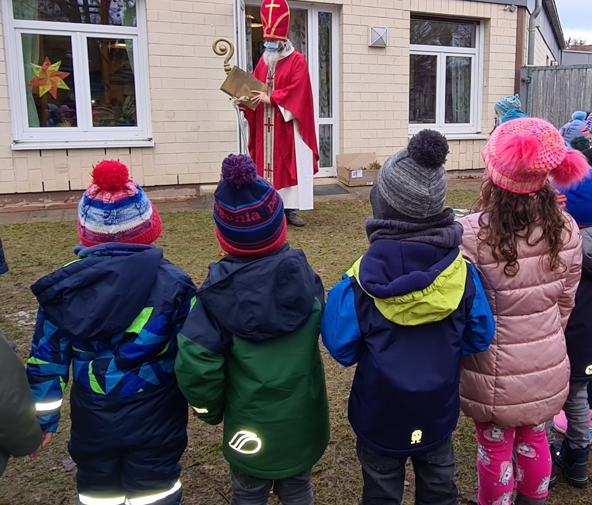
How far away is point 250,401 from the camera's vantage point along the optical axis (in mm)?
2085

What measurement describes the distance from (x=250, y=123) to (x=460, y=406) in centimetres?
613

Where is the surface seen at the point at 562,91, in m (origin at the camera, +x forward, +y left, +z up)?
(13.12, -5.12, 3.11)

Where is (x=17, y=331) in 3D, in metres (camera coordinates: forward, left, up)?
(4.59, 2.16, -0.61)

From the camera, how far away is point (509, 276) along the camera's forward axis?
2.36 meters

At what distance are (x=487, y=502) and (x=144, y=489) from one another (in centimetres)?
135

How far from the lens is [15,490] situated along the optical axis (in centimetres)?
284

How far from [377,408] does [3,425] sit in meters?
1.20

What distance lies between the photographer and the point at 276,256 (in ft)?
6.85

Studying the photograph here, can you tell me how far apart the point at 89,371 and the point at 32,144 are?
7.49 m

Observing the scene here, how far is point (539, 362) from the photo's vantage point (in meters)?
2.43

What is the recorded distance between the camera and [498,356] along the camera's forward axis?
2.40 meters

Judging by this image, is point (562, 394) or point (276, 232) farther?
point (562, 394)

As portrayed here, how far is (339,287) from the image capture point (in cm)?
220

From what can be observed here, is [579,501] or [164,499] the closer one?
[164,499]

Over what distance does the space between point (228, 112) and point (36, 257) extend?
464 centimetres

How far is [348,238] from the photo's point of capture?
25.2ft

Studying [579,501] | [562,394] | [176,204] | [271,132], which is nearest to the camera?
[562,394]

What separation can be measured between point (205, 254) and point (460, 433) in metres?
3.79

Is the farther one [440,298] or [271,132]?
[271,132]

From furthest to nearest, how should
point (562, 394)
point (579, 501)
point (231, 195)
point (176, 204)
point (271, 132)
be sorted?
point (176, 204), point (271, 132), point (579, 501), point (562, 394), point (231, 195)

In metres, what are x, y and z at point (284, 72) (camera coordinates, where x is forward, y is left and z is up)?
(7.82, 0.17, 2.20)

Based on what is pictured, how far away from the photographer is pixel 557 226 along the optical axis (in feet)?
7.91
